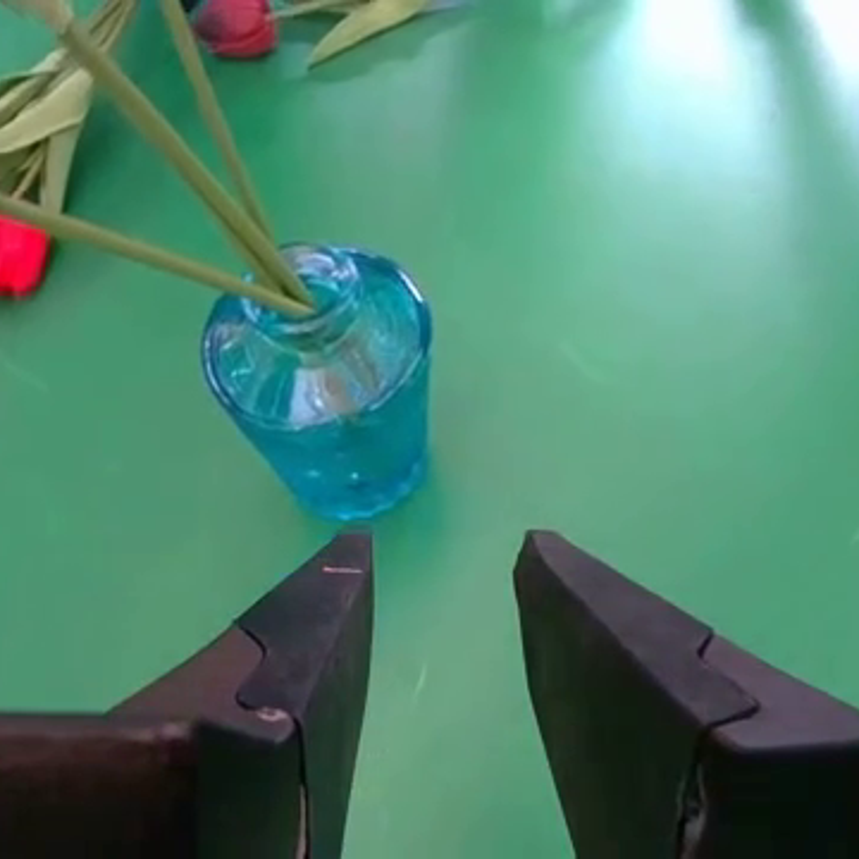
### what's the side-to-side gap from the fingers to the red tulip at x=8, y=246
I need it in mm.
Something like 177 millimeters left.

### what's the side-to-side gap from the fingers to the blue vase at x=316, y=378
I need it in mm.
Something like 22 millimeters left.

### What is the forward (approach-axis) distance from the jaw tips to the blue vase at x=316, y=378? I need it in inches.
Approximately 5 inches.

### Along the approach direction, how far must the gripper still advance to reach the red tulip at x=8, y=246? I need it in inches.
Around 11 inches forward.

